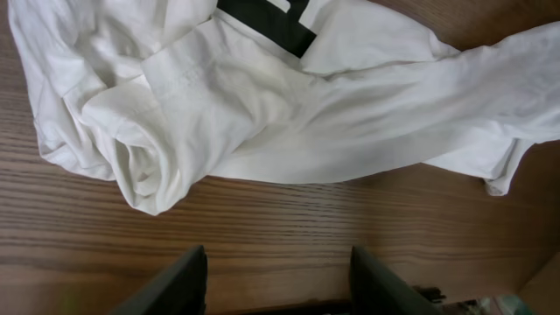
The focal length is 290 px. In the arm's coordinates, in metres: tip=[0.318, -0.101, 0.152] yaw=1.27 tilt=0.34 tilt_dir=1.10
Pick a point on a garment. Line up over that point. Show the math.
Garment: pixel (178, 97)
Going straight down, the gripper lands at: (222, 129)
Offset right in the picture ~ -0.025 m
Offset up in the picture ~ 0.026 m
Picture right, in the arm's axes = (cos(yaw), sin(yaw)) = (cos(1.27), sin(1.27)) = (0.296, 0.955)
Picture up, in the arm's axes = (-sin(yaw), cos(yaw)) = (-0.955, 0.296)
Move = offset right * picture right + offset up * picture up = -0.025 * (0.296, 0.955) + 0.026 * (-0.955, 0.296) = (-0.032, -0.016) m
New position = tip + move = (0.318, -0.101) + (-0.032, -0.016) = (0.286, -0.117) m
Length of the move = sqrt((-0.032)**2 + (-0.016)**2) = 0.036 m
Lined up before the move (within 0.02 m)? 0.036 >= 0.02, so no
